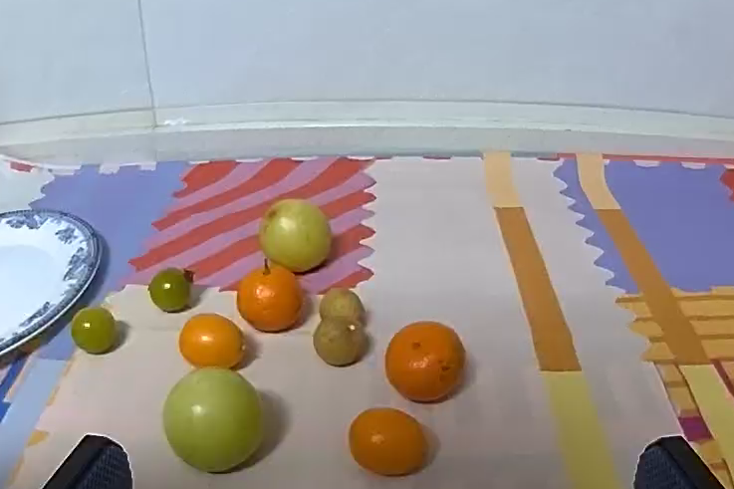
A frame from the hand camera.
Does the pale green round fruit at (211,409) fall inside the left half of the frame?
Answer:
yes
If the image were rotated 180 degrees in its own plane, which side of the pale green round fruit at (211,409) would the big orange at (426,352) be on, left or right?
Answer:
left
